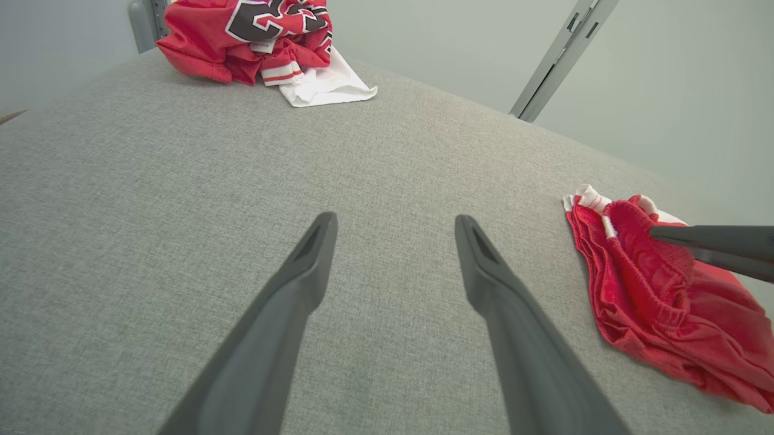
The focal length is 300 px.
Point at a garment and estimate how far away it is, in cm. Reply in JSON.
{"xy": [216, 26], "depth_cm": 24.8}
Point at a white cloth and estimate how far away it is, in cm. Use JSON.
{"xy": [331, 85], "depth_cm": 32.8}
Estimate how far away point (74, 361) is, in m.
0.134
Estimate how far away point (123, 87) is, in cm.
25.9
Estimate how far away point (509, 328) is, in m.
0.066
